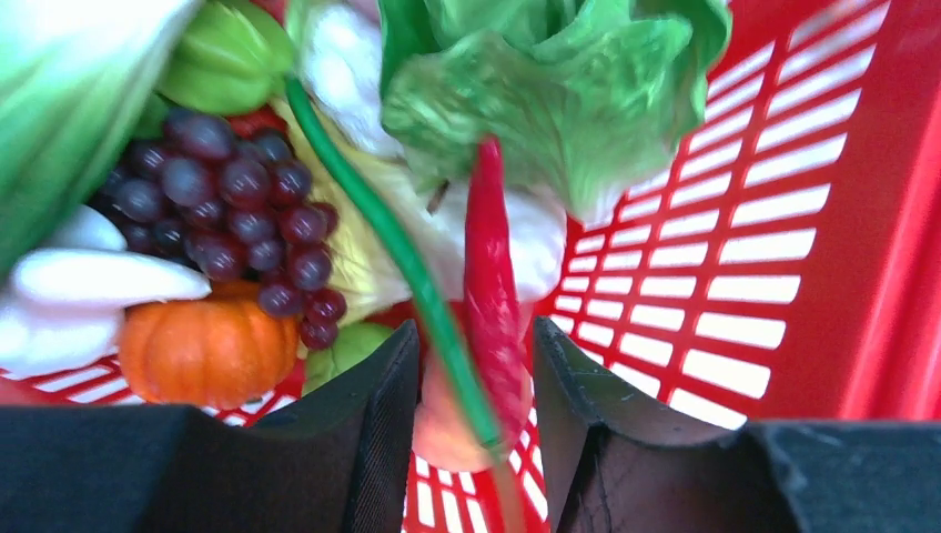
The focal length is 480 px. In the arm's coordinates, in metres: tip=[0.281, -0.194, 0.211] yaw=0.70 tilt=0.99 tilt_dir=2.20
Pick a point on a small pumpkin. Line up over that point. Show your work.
Small pumpkin: at (205, 350)
Going straight down, the gripper lands at: (468, 328)
Error right in the picture ≈ -0.117 m
Error up in the picture ≈ -0.010 m
Picture right, in the arm's axes = (cos(yaw), sin(yaw)) = (cos(0.70), sin(0.70)) = (0.765, 0.644)
Picture up, in the arm's axes = (-sin(yaw), cos(yaw)) = (-0.644, 0.765)
Move = error right × picture right + error up × picture up = -0.117 × (0.765, 0.644) + (-0.010) × (-0.644, 0.765) = (-0.083, -0.083) m
Goal = tip + move = (0.281, -0.194) + (-0.083, -0.083) = (0.198, -0.277) m
Length of the move = √((-0.083)² + (-0.083)²) = 0.117 m
Lined up already (within 0.02 m)? 0.117 ≥ 0.02, so no
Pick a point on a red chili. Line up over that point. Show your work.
Red chili: at (491, 278)
Going straight down, the gripper lands at: (468, 328)
Error right in the picture ≈ 0.007 m
Error up in the picture ≈ 0.019 m
Picture right, in the arm's axes = (cos(yaw), sin(yaw)) = (cos(0.70), sin(0.70)) = (0.765, 0.644)
Picture up, in the arm's axes = (-sin(yaw), cos(yaw)) = (-0.644, 0.765)
Move = error right × picture right + error up × picture up = 0.007 × (0.765, 0.644) + 0.019 × (-0.644, 0.765) = (-0.007, 0.019) m
Goal = tip + move = (0.281, -0.194) + (-0.007, 0.019) = (0.274, -0.175) m
Length of the move = √((-0.007)² + 0.019²) = 0.02025 m
Lined up already (within 0.02 m)? 0.02025 ≥ 0.02, so no
